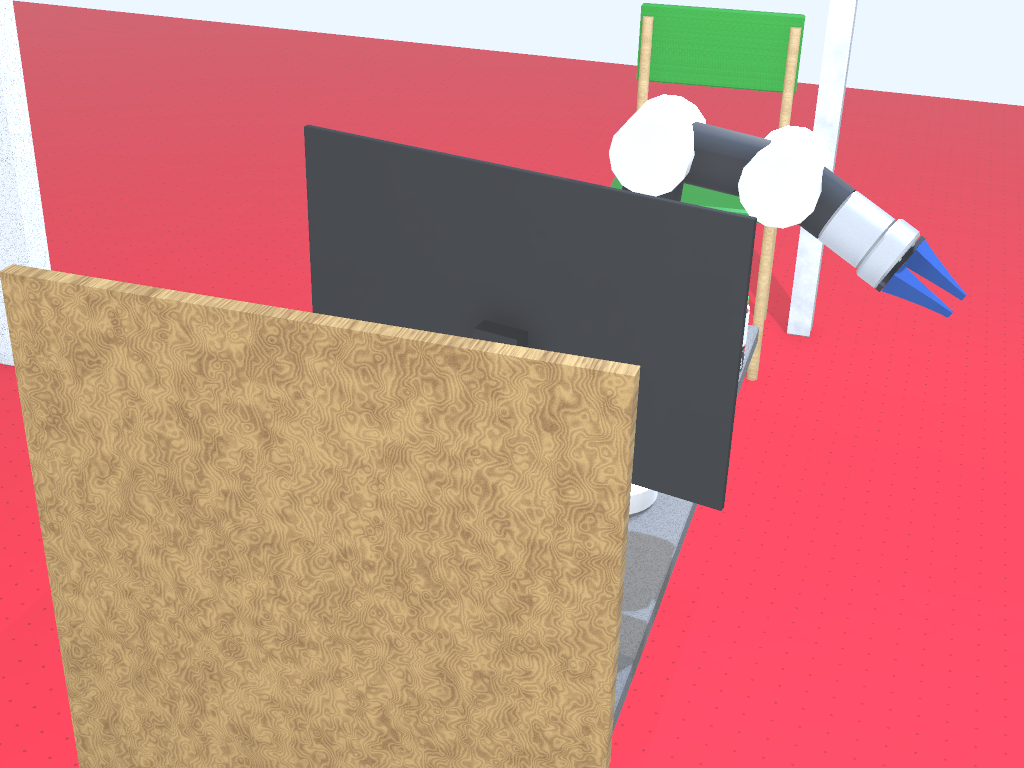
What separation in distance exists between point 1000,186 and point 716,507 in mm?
3891

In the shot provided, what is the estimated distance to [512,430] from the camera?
1174 mm

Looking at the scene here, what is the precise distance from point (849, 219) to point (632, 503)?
439 millimetres

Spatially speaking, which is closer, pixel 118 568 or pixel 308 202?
pixel 118 568

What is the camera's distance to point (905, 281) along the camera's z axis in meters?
1.46

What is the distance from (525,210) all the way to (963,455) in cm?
210.2

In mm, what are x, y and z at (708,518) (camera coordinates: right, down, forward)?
(425, 291, 2963)

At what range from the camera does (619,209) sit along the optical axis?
1.38 m

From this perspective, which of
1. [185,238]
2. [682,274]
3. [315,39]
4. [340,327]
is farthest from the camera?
[315,39]

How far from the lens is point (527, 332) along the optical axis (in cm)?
149.9

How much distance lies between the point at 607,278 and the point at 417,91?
4.60m

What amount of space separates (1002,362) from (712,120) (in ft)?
7.27

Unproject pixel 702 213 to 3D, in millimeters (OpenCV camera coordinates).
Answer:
(186, -167, 1340)

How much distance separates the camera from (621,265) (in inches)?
55.48

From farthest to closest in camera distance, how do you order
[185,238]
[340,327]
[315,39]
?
[315,39], [185,238], [340,327]

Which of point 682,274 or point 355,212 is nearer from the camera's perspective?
point 682,274

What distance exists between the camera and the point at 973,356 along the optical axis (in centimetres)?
370.1

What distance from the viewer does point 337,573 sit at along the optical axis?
130.6 centimetres

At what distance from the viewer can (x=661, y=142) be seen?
146.3 cm

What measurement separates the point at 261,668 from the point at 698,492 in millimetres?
493

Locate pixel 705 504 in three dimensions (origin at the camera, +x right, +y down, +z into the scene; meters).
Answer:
(0.208, 0.130, 1.476)

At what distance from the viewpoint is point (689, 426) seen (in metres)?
1.45

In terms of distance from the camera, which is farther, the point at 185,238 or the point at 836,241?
the point at 185,238
